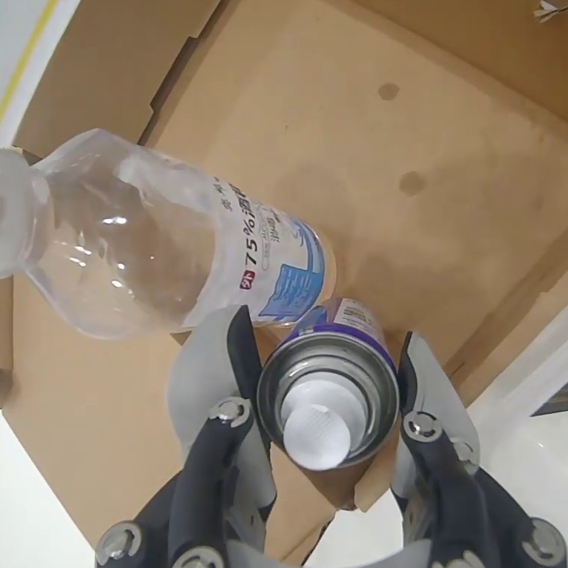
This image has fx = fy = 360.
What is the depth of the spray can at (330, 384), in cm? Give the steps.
True size ~ 4.3 cm
Opposite edges: (285, 340), (386, 437)
Size in the image = sqrt((386 - 285)**2 + (437 - 340)**2) = 140 px
Distance from the camera = focal length * true size / size in the image = 360 * 4.3 / 140 = 11.1 cm
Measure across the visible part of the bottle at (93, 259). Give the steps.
True size ~ 5.7 cm
Opposite edges: (71, 322), (134, 145)
Size in the image = sqrt((134 - 71)**2 + (322 - 145)**2) = 188 px
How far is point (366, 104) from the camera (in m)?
0.210
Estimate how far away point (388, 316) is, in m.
0.214
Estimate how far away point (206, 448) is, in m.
0.086
